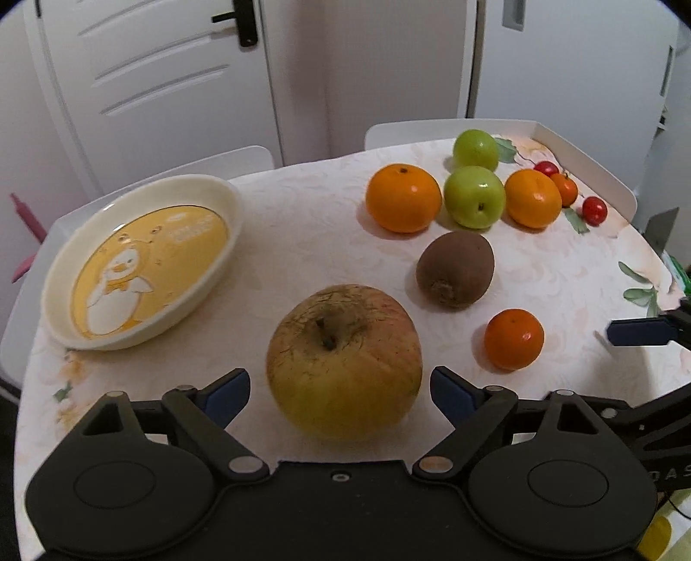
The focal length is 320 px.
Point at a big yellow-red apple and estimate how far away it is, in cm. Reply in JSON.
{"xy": [343, 363], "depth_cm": 11.7}
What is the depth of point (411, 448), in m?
0.15
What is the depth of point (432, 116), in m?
0.47
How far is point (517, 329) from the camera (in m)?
0.16
